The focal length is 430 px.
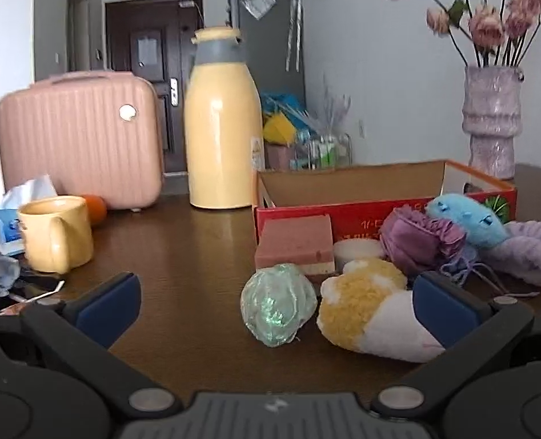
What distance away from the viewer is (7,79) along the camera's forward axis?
2411 mm

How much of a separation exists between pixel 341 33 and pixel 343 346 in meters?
2.339

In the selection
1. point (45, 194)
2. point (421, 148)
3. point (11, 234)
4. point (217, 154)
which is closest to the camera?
point (11, 234)

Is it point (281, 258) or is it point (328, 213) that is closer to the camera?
point (281, 258)

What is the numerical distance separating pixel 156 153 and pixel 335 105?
80.66 inches

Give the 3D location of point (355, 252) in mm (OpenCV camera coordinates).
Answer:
(86, 34, 433)

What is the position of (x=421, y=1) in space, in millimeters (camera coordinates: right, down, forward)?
(564, -798, 1367)

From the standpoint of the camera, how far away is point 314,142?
7.609ft

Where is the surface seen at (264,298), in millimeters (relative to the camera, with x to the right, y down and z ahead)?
(-5, 62, 330)

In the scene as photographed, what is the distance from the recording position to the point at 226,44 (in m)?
0.677

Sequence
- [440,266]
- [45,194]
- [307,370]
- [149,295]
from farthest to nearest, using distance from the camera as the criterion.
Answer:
[45,194]
[149,295]
[440,266]
[307,370]

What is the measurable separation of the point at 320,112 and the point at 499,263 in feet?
8.647

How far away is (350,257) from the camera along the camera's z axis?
0.424 meters

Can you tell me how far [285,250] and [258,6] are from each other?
312.7 centimetres

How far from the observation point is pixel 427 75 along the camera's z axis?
56.85 inches

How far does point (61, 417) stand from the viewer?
0.054m

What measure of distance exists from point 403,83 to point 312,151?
2.551ft

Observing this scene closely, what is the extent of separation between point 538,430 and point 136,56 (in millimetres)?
5181

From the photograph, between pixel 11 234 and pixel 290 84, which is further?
pixel 290 84

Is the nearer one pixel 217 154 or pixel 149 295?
pixel 149 295

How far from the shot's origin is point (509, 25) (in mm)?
653

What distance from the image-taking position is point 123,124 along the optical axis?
67.9cm

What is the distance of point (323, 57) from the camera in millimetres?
2687
